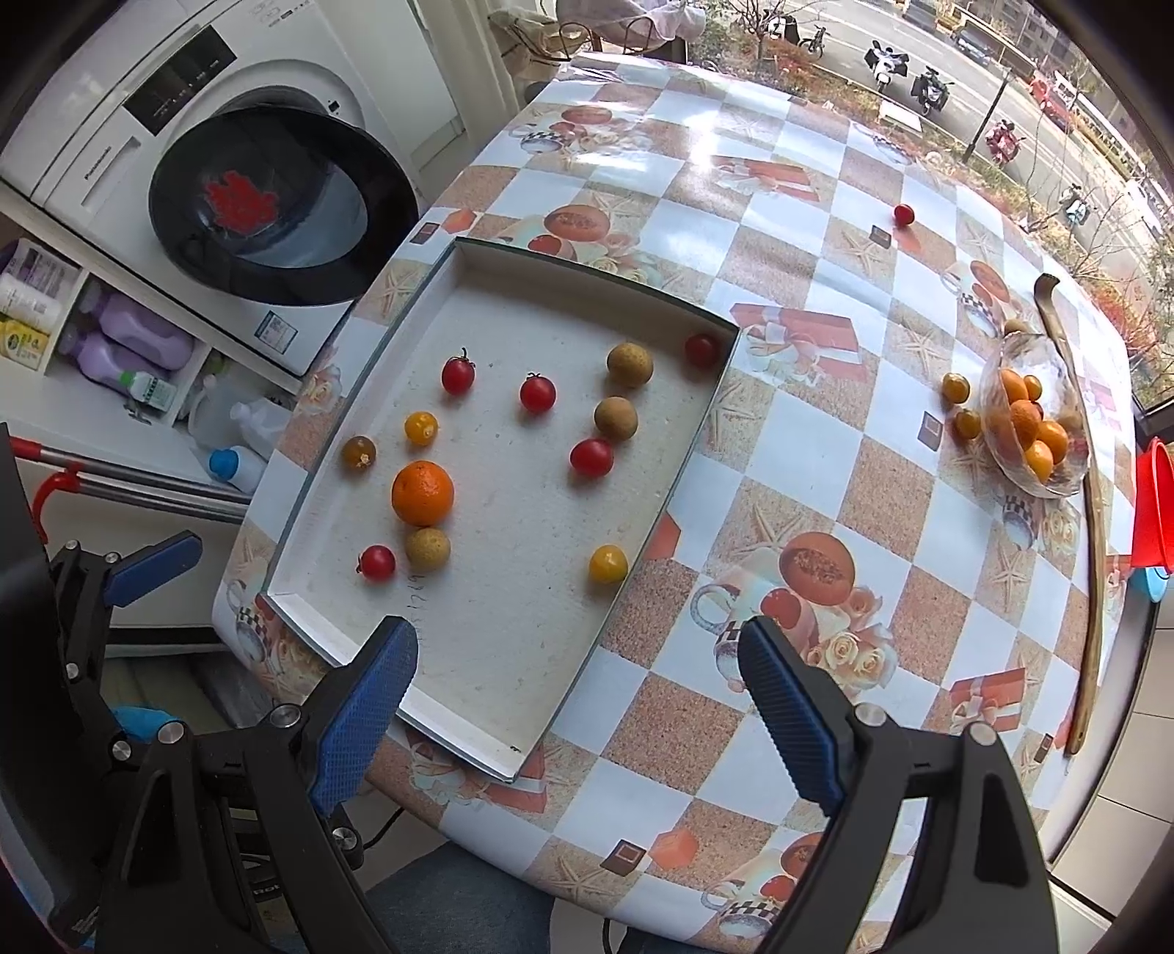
Width of the orange at pixel (422, 488) please. -> 0.038 m
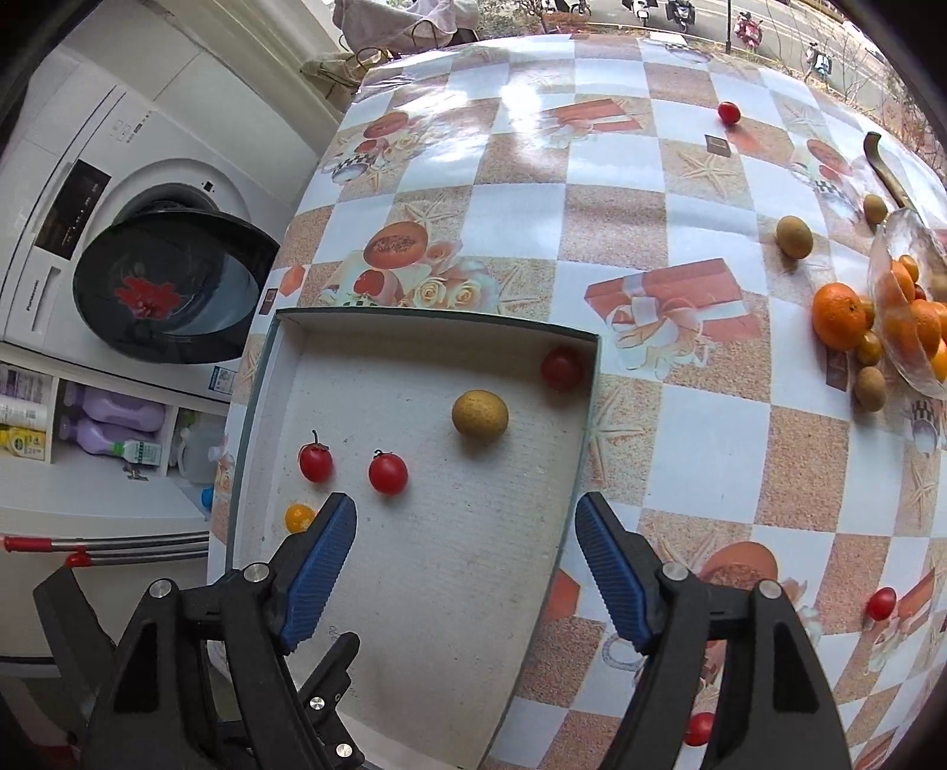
Width of the red tomato at pixel (386, 471) please. -> 0.022 m
